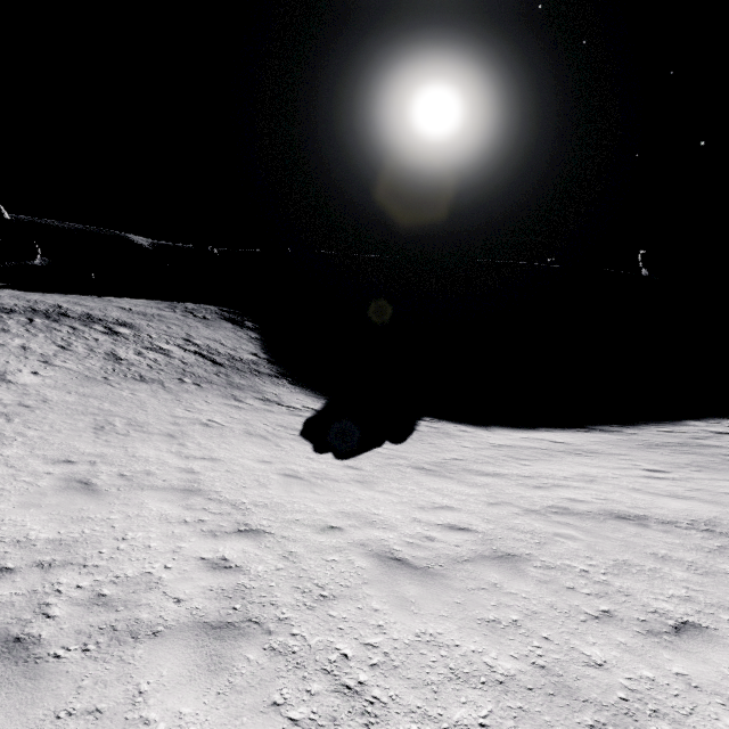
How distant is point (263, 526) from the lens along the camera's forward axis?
235 inches

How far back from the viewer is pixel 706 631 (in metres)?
4.29

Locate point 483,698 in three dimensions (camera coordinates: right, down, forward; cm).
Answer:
(101, 283, 309)

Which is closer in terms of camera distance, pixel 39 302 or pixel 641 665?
pixel 641 665

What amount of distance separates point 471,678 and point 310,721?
148cm

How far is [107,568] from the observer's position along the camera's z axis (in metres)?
4.29

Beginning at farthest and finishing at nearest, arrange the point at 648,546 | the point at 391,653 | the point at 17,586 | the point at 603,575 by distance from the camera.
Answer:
the point at 648,546 → the point at 603,575 → the point at 17,586 → the point at 391,653

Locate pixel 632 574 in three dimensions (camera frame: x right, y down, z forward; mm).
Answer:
(4065, 3185, 5523)

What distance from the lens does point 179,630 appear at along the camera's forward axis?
11.4ft

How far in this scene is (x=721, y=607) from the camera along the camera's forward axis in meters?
4.81

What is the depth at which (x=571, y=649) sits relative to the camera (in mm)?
3809

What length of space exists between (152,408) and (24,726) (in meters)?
11.7

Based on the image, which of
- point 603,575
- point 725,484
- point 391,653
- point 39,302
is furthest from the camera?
point 39,302

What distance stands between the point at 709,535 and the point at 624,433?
11580mm

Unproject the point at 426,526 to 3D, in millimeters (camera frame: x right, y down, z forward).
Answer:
(1155, 3020, 6781)

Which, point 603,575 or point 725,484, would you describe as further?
point 725,484

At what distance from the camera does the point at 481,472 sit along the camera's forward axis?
37.0 feet

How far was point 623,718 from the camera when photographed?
3.05 m

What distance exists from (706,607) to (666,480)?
765 centimetres

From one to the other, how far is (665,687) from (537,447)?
1228 centimetres

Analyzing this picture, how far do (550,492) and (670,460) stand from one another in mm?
7135

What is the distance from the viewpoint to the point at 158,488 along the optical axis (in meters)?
7.05

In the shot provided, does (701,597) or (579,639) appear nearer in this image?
(579,639)
